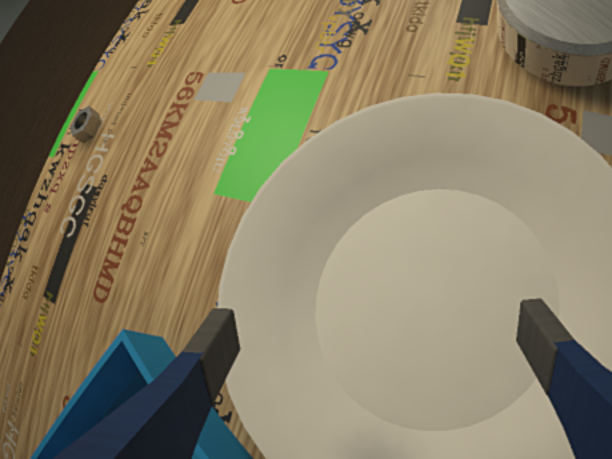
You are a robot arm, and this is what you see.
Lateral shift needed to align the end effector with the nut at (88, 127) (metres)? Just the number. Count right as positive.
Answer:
-0.235
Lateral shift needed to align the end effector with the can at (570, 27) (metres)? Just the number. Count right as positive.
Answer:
0.100
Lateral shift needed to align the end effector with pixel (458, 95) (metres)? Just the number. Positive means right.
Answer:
0.040
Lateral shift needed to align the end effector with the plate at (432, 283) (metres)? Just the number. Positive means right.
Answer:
0.026
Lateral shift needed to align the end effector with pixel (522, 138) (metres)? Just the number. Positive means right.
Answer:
0.069
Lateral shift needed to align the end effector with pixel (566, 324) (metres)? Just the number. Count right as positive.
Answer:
0.084
